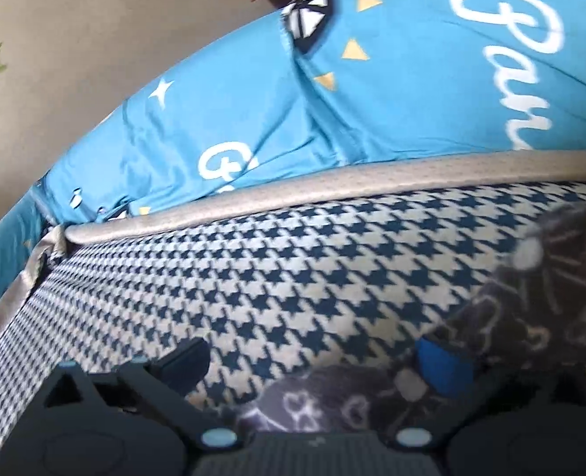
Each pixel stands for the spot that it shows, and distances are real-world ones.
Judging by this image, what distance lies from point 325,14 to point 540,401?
11.16 inches

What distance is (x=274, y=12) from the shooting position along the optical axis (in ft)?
0.839

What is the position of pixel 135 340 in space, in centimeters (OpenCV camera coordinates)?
(-13.5, 8.3, 24.7)

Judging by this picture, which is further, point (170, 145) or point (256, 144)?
point (170, 145)

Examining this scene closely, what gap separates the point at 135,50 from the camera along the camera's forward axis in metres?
1.077

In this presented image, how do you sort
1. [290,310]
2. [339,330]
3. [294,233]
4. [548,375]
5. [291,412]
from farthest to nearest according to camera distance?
[294,233] > [290,310] > [339,330] > [291,412] > [548,375]

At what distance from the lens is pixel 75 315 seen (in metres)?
0.339

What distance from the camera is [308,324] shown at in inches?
7.09

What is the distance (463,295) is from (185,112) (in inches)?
12.72

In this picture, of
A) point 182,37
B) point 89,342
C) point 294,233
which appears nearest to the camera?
point 294,233

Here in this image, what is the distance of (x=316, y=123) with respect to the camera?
0.268 metres

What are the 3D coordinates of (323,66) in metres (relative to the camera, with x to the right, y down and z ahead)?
(0.022, -0.141, 0.242)

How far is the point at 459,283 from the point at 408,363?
0.172 feet

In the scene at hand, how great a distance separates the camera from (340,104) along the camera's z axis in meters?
0.249

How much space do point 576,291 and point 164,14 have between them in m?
1.588

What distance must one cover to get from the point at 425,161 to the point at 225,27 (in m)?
1.515

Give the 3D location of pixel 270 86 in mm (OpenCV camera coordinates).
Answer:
(-21, -135, 273)

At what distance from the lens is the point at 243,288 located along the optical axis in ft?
0.754

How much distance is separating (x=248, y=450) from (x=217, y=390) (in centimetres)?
13.3

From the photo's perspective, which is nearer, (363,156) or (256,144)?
(363,156)

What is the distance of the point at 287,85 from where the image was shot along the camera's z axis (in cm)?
26.5

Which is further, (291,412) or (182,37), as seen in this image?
(182,37)

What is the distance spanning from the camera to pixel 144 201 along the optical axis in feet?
1.370
